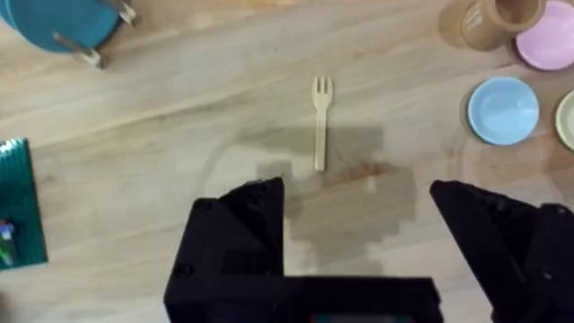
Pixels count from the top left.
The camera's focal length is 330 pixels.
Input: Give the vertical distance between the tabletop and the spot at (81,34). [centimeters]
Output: 3.6 centimetres
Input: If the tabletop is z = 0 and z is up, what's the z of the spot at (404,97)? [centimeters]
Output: 0.0 centimetres
